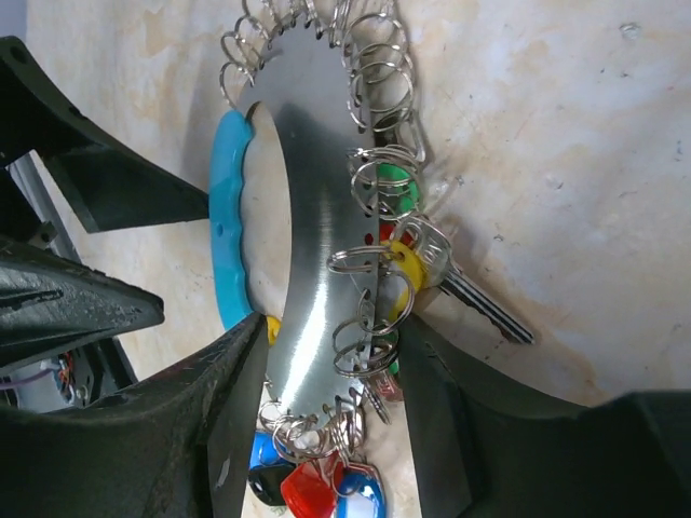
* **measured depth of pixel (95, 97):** 13.8in
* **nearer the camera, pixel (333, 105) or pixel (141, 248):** Pixel (333, 105)
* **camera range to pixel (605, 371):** 4.4in
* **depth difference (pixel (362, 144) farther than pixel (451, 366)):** 2.2in
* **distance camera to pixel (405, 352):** 4.9in
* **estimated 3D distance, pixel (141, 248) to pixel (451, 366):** 11.0in
